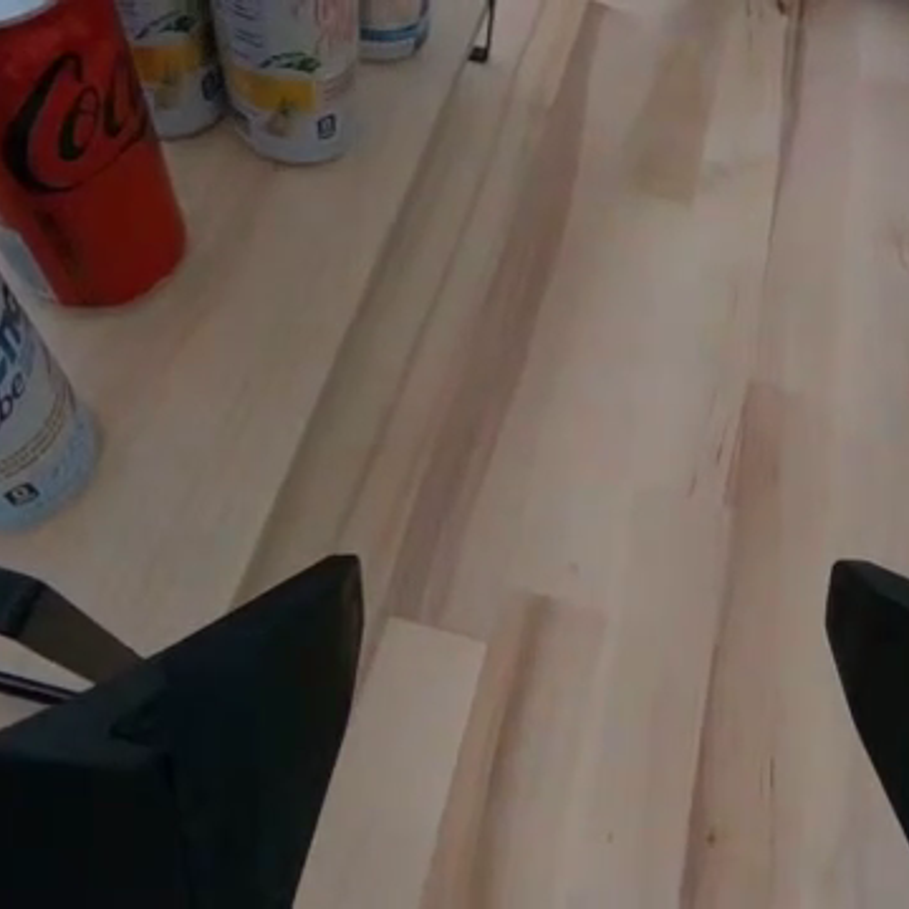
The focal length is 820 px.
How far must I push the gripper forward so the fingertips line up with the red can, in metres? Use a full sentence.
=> For the fingertips to be even with the red can, the arm must advance 0.151 meters.
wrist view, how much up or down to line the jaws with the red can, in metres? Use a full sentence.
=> Viewed through the wrist-mounted camera, the red can is displaced vertically from the gripper's boresight by 0.079 meters up.
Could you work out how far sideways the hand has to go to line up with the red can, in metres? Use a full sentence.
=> The lateral offset of the red can from the gripper fingertips is 0.158 meters left.
